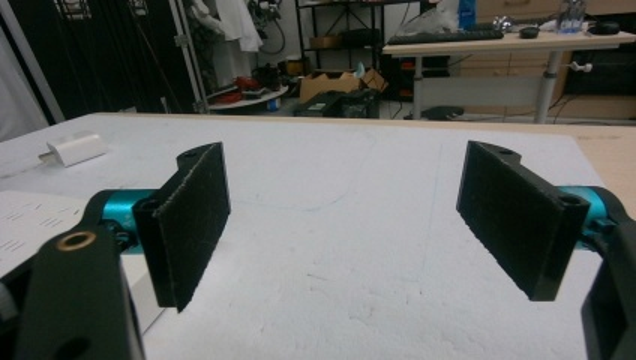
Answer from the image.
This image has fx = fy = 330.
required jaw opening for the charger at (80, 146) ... 3.3 centimeters
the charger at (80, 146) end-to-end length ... 7.9 centimeters
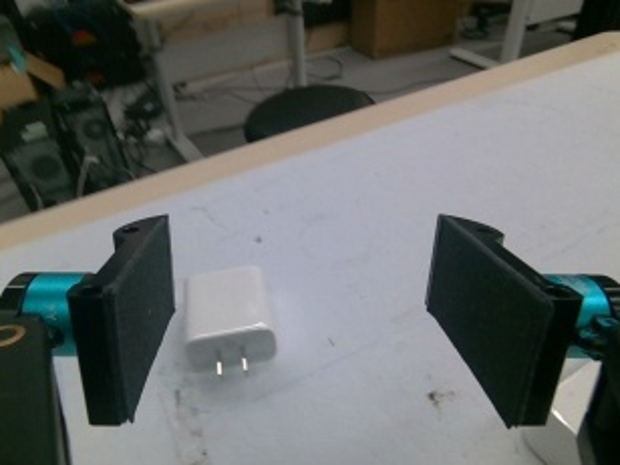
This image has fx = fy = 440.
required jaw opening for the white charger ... 4.3 centimeters
